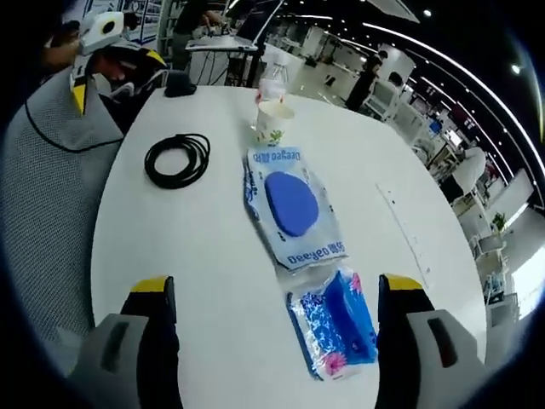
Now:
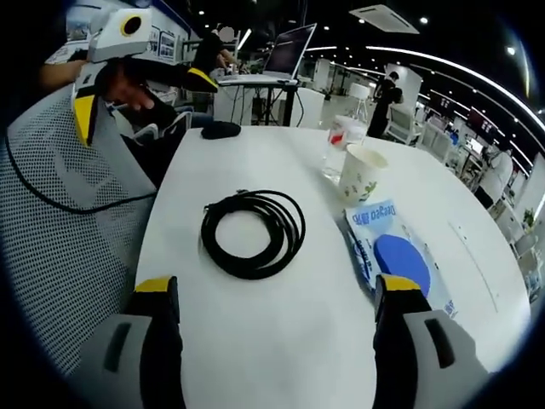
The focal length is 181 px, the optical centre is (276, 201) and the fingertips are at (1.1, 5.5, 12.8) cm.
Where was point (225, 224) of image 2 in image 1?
[162, 156]
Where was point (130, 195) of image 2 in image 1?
[104, 141]
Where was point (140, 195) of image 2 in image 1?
[111, 140]
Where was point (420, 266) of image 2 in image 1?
[310, 204]
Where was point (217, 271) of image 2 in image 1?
[150, 184]
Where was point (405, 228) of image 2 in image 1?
[306, 172]
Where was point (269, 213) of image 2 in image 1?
[190, 148]
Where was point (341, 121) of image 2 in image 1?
[263, 83]
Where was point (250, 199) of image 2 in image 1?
[181, 139]
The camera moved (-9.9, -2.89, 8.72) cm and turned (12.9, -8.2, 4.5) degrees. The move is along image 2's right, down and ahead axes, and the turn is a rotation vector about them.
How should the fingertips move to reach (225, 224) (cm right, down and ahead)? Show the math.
In image 1: (162, 156)
Lens distortion: too large to triangulate
Estimated depth ≈ 21.0 cm
Right of the camera ≈ -6.2 cm
Down from the camera ≈ 2.7 cm
Offset = (right, down, depth) − fingertips = (-6.2, 2.7, 21.0) − (1.1, 5.5, 12.8) = (-7.3, -2.8, 8.2) cm
If I closed now, would that point be between the fingertips? no
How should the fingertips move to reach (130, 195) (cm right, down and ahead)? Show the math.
In image 1: (104, 141)
Lens distortion: too large to triangulate
Estimated depth ≈ 18.4 cm
Right of the camera ≈ -19.5 cm
Down from the camera ≈ -0.8 cm
Offset = (right, down, depth) − fingertips = (-19.5, -0.8, 18.4) − (1.1, 5.5, 12.8) = (-20.6, -6.3, 5.6) cm
If I closed now, would that point be between the fingertips? no
